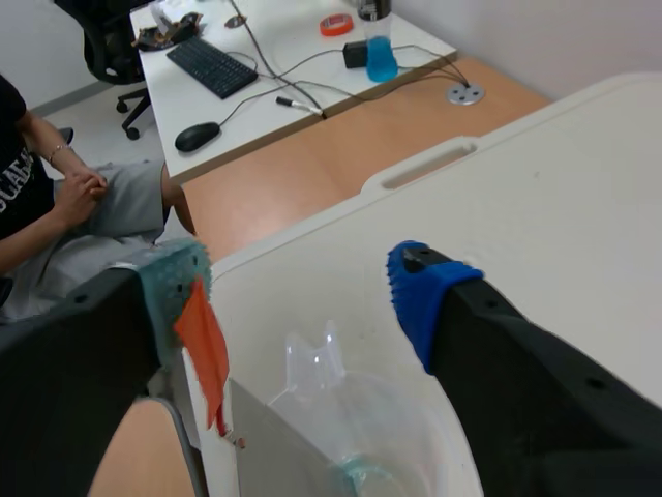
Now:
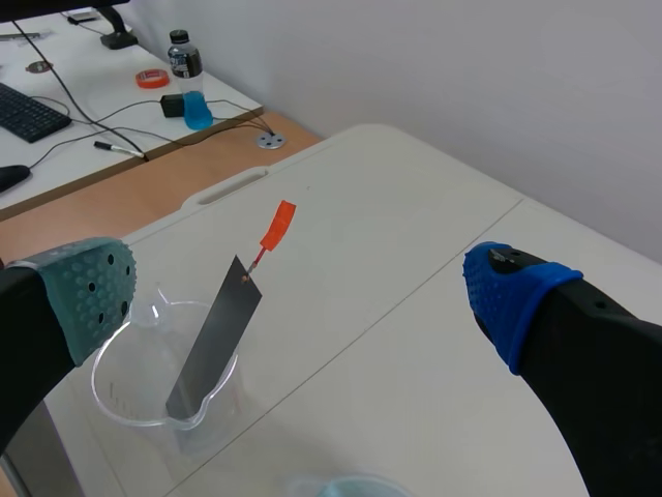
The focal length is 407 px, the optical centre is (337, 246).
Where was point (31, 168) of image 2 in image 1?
[221, 125]
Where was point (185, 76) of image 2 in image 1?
[372, 18]
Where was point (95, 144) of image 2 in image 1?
[277, 100]
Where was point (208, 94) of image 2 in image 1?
[395, 39]
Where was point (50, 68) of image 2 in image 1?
[243, 22]
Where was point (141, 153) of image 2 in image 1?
[319, 110]
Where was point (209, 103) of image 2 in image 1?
[395, 49]
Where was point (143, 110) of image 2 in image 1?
[325, 61]
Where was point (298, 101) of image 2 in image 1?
[506, 43]
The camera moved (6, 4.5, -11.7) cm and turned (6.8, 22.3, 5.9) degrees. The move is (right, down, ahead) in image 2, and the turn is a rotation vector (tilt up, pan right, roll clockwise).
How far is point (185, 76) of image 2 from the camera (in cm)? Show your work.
Match in image 1: (372, 18)
Lens distortion: small
Without the rotation = (372, 18) rotated by (-6.8, -22.3, -5.9) degrees = (191, 74)
Shift in x = 191 - 185 = 6 px, too small to triangulate
Depth ≈ 91.0 cm
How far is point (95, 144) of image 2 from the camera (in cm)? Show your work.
Match in image 1: (277, 100)
Lens distortion: small
Without the rotation = (277, 100) rotated by (-6.8, -22.3, -5.9) degrees = (86, 152)
Shift in x = 86 - 95 = -9 px, too small to triangulate
Depth ≈ 93.9 cm
